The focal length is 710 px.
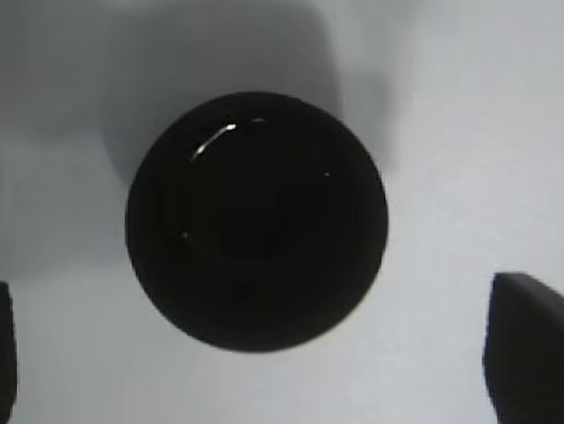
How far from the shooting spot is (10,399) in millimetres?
119

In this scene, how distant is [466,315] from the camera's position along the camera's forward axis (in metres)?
0.17

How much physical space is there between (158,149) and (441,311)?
75 mm

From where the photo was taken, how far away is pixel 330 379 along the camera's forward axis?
169 millimetres

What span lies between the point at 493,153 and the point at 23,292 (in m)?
0.10

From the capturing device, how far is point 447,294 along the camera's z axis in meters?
0.17

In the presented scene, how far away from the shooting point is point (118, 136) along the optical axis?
0.14 meters

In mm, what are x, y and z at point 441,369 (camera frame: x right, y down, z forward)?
(36, 36, 171)

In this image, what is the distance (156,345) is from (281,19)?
0.08m

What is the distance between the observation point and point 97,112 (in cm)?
14.3

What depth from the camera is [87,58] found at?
140 mm

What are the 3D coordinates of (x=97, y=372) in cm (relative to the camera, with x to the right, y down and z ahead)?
(-4.1, 3.5, 15.9)

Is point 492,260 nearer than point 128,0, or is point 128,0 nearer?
point 128,0

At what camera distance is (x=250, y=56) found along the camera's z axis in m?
0.14

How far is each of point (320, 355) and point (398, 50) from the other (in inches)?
2.77

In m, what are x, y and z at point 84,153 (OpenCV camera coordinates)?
(-0.041, -0.012, 0.146)

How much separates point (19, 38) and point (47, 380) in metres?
0.07

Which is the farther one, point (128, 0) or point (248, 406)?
point (248, 406)

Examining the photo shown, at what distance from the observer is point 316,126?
0.472ft
